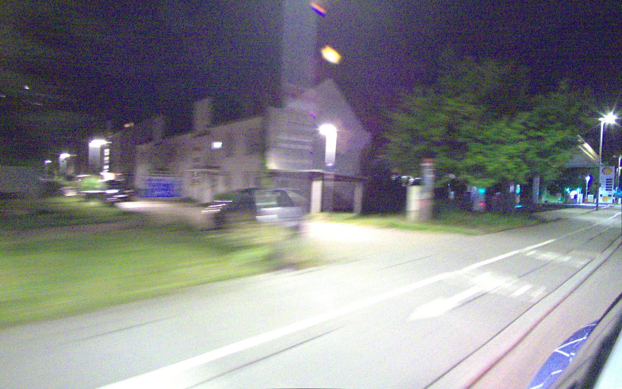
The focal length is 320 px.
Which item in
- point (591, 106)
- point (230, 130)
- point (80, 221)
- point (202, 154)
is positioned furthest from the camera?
point (202, 154)

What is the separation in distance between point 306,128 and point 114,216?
1240 cm

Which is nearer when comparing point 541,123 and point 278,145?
point 541,123

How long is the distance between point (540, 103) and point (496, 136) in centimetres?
251

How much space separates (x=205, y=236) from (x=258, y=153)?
13.2 meters

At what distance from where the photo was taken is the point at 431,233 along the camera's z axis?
9.82 metres

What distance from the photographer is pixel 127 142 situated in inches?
1835

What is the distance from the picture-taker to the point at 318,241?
8.35 metres

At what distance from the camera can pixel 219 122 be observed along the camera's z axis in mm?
23936

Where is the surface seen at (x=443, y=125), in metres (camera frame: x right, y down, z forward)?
(5.21, -2.39, 12.29)

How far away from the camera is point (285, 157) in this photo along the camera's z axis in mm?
20470

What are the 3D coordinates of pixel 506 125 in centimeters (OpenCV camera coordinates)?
(757, -239, 1221)

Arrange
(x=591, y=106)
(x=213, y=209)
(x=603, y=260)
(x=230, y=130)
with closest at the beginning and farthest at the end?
1. (x=603, y=260)
2. (x=213, y=209)
3. (x=591, y=106)
4. (x=230, y=130)

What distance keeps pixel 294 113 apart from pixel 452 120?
1069 centimetres

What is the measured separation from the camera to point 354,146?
82.0 feet

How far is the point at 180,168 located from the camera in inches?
1195

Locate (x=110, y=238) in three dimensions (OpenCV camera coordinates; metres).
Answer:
(-4.67, 1.09, 7.65)

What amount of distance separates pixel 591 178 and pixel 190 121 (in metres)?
66.1

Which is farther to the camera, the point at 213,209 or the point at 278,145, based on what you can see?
the point at 278,145

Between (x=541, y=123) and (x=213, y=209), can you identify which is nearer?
(x=213, y=209)

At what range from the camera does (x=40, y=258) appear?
5273 millimetres

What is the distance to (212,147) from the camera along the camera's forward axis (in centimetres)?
2566

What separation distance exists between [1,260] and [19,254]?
0.41 m
